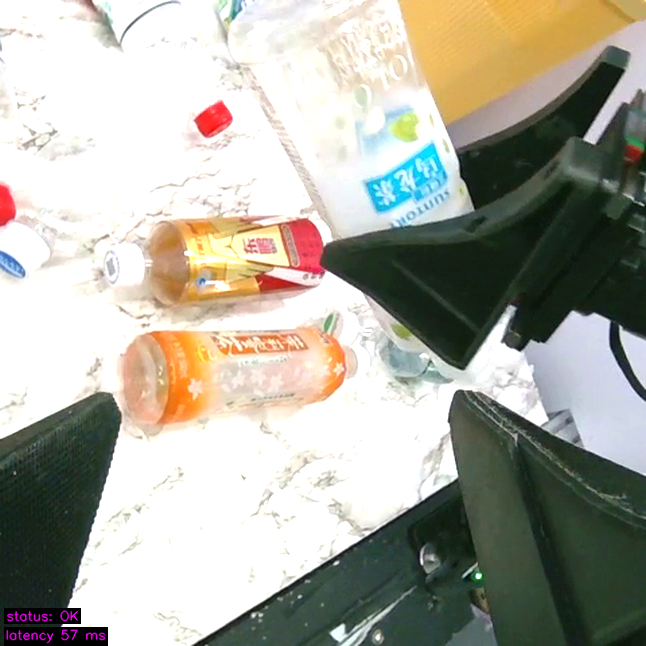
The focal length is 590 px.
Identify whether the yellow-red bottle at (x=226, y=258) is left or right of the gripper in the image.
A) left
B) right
A) left
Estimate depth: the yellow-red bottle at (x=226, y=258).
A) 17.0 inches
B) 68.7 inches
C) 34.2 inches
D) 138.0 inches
A) 17.0 inches
